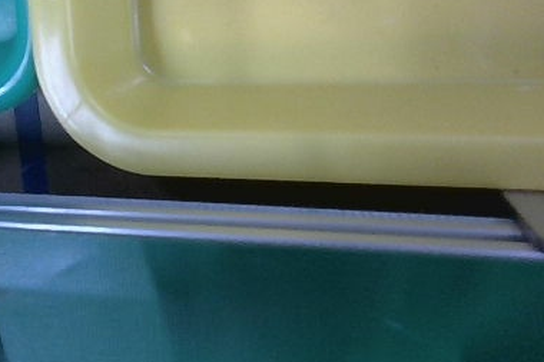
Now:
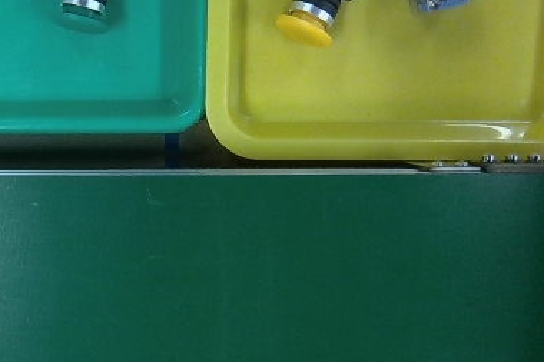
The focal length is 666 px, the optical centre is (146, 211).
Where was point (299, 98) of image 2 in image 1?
[268, 29]
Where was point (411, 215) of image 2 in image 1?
[474, 359]
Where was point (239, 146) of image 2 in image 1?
[108, 145]
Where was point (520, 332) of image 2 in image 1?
out of view
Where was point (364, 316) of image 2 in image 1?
out of view
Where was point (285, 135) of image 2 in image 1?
[212, 119]
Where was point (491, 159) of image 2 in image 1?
out of view
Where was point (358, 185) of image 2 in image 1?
[325, 273]
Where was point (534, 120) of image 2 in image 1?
out of view
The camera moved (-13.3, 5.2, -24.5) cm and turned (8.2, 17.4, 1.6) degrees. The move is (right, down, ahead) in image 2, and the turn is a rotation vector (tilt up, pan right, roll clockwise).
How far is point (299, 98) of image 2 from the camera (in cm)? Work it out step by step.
Match in image 1: (268, 29)
Lens distortion: small
Without the rotation = (268, 29) rotated by (-8.2, -17.4, -1.6) degrees = (59, 129)
Disparity in x = 59 - 299 = -240 px
Pixels from centre = 59 - 146 = -87 px
Depth = (focal length × move right - pixels from centre × move ahead) / disparity = (666 × (-13.3) - (-87) × (-24.5)) / (-240) = (-8857.8 - 2131.5) / (-240) = -10989.3 / (-240) = 45.8 cm
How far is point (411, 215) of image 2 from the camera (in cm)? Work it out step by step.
Match in image 1: (474, 359)
Lens distortion: small
Without the rotation = (474, 359) rotated by (-8.2, -17.4, -1.6) degrees = (262, 438)
Disparity in y = 438 - 215 = 223 px
Pixels from centre = 438 - 211 = 227 px
Depth = (focal length × move down - pixels from centre × move ahead) / disparity = (666 × 5.2 - 227 × (-24.5)) / 223 = (3463.2 - (-5561.5)) / 223 = 9024.7 / 223 = 40.5 cm
